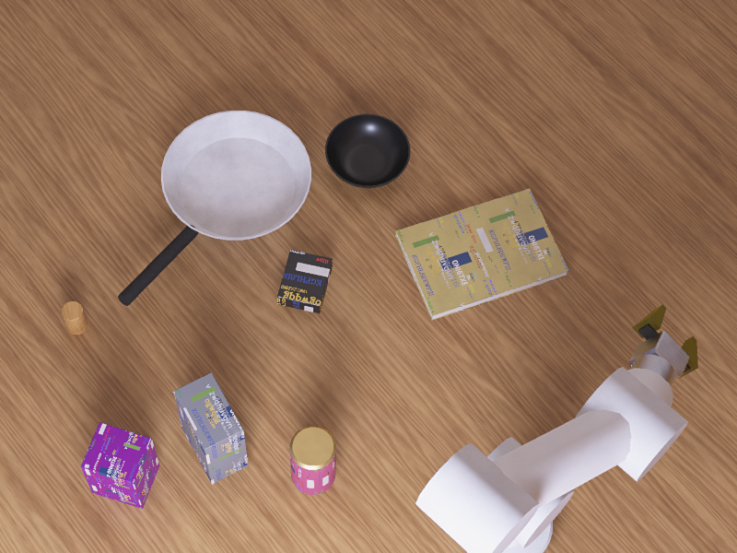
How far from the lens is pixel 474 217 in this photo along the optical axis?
239.1 cm

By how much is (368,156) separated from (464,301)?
12.14 inches

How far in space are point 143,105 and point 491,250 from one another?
633mm

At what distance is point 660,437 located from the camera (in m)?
1.90

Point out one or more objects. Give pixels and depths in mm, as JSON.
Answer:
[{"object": "box", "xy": [121, 464], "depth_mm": 2084}]

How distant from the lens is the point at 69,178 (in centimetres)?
242.1

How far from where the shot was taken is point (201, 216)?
239.3 cm

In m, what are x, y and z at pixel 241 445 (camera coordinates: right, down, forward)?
(-0.181, 0.241, 2.126)

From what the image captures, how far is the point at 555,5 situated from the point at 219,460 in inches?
40.52

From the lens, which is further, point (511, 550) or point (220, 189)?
point (220, 189)

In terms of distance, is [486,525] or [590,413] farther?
[590,413]

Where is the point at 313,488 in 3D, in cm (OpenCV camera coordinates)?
(-8.0, 30.9, 216.7)

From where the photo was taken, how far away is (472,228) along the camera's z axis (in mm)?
2382

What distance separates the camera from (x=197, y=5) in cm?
258.0

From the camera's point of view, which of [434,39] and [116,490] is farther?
[434,39]

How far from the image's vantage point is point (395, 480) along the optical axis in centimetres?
221.0

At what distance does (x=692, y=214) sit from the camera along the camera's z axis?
242.6 centimetres

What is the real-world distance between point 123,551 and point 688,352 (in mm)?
855
